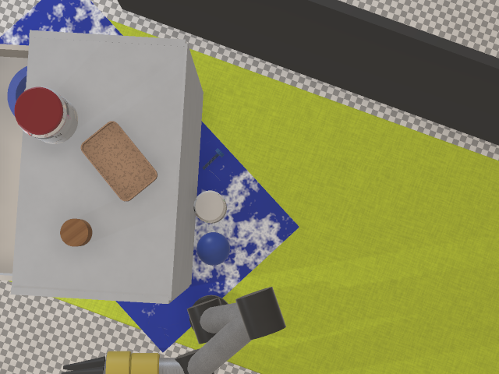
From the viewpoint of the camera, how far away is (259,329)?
1.66 metres

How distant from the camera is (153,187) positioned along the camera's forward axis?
60.61 inches

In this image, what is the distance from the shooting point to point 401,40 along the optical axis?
6.660ft

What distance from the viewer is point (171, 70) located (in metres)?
1.55

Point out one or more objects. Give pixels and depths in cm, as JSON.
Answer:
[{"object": "cylinder", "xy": [76, 232], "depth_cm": 149.6}, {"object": "ball", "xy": [213, 248], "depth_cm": 199.9}]

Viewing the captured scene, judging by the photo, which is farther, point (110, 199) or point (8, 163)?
point (8, 163)

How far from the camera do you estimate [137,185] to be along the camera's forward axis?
1.54 metres

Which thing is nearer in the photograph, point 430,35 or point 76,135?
point 76,135

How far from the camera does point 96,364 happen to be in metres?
1.97

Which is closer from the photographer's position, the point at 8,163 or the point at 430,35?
the point at 8,163

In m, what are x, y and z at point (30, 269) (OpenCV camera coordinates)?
(-0.330, 0.124, 1.533)

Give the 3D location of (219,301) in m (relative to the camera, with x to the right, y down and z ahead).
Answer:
(-0.057, 0.217, 1.939)

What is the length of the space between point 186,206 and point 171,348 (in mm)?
1090

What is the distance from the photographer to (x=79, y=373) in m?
1.94

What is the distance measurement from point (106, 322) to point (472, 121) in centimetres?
111.1

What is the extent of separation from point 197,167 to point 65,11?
0.42m

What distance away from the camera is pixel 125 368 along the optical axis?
1.93 metres

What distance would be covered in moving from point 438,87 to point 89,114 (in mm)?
1050
